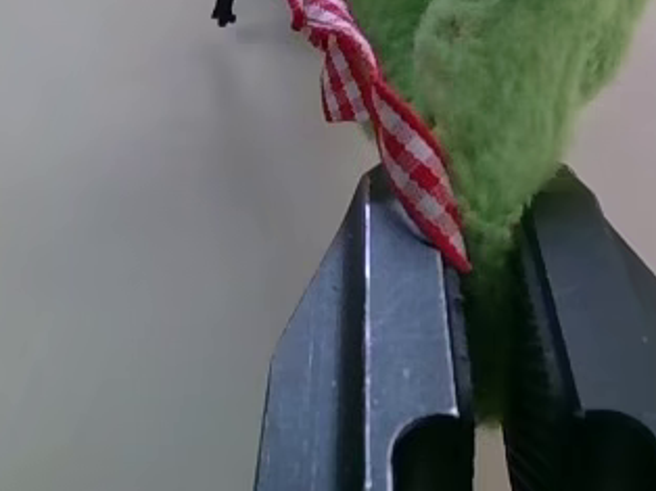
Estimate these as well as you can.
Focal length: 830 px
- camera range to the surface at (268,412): 0.06 m
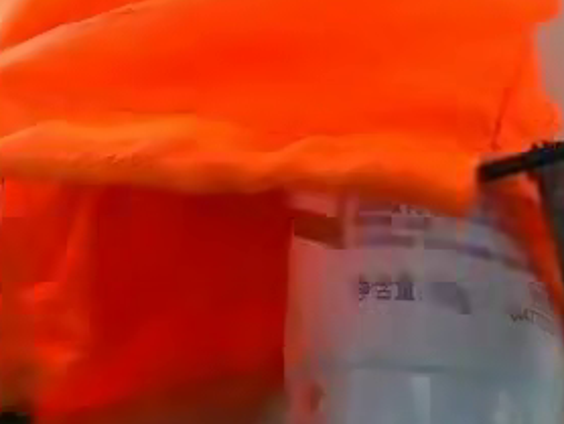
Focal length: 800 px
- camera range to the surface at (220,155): 0.09 m
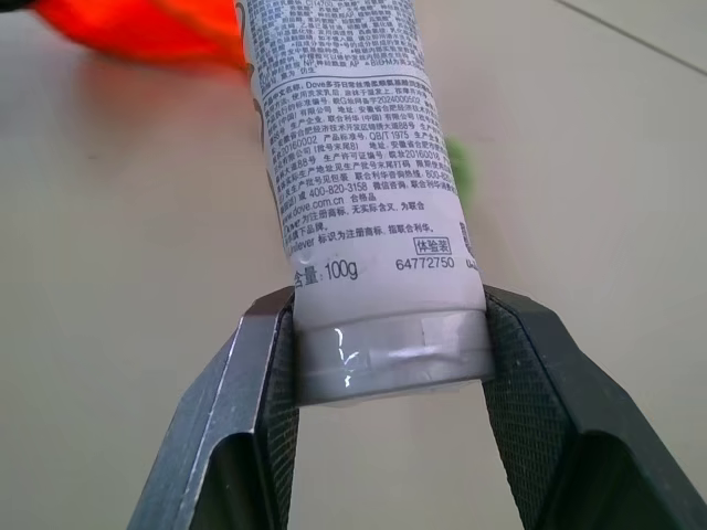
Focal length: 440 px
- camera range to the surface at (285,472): 0.07 m
